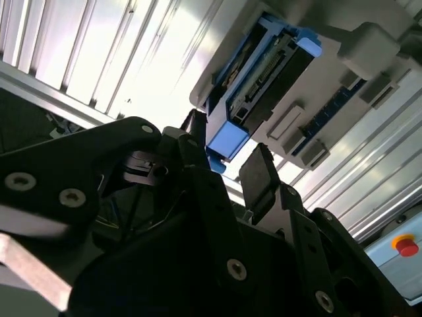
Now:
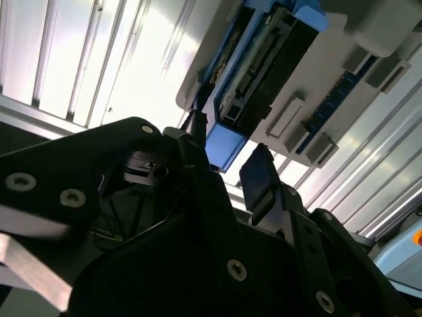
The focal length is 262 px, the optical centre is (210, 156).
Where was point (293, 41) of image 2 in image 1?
[294, 61]
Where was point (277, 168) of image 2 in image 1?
[276, 168]
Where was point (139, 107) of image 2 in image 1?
[155, 102]
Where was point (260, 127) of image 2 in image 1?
[261, 128]
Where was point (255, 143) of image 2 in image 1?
[256, 142]
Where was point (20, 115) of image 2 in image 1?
[49, 98]
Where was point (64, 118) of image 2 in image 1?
[87, 104]
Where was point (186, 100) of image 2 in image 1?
[199, 98]
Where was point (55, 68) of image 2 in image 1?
[85, 59]
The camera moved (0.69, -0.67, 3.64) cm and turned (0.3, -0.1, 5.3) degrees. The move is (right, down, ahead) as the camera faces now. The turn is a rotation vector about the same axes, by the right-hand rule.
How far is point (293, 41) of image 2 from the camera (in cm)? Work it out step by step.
Match in image 1: (294, 61)
Lens distortion: small
Corrected for the turn = (294, 61) rotated by (-0.3, 0.1, -5.3) degrees = (285, 55)
Shift in y = 55 - 41 = 14 px
Pixels from centre = 55 - 156 = -101 px
Depth = (focal length · move down - pixels from centre · move ahead) / shift = (262 · (-0.67) - (-101) · 3.64) / 14 = (-175.54 - (-367.64)) / 14 = 192.1 / 14 = 13.7 cm
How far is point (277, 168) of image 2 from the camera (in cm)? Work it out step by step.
Match in image 1: (276, 168)
Lens distortion: small
Corrected for the turn = (276, 168) rotated by (-0.3, 0.1, -5.3) degrees = (277, 163)
Shift in y = 163 - 168 = -5 px, too small to triangulate
Estimated depth ≈ 36.8 cm
